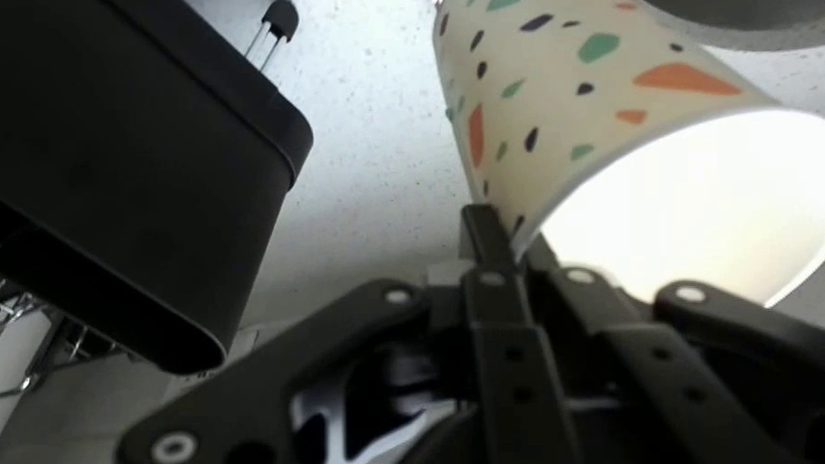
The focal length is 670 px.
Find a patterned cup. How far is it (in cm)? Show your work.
Position in the image: (677, 180)
Edges: (434, 33), (807, 275)
Size in pixels = √((807 - 434)² + (275 - 33)²) = 445 px
Real size ≈ 12.5 cm
Depth = focal length · real size / size in pixels = 670 · 12.5 / 445 = 18.8 cm
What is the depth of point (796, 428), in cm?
10.4
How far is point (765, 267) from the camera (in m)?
0.177
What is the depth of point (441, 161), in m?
0.450
